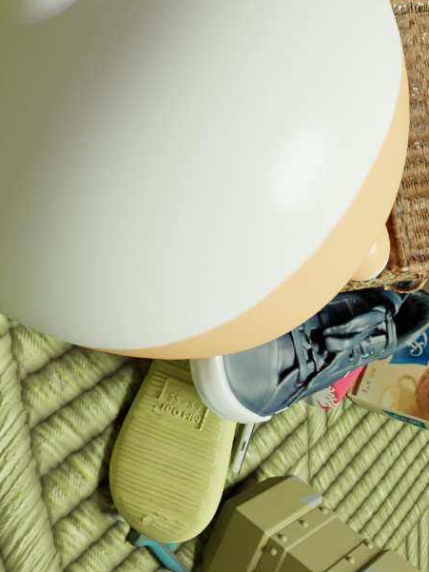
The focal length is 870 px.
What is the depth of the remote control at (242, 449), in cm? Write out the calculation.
Edge pixels: (250, 423), (233, 474)
Real size parallel to the image plane ≈ 4.8 cm
Size in the image = √((250 − 233)² + (474 − 423)²) = 54 px
Depth = focal length × real size ÷ size in the image = 870 × 4.8 ÷ 54 = 77.3 cm
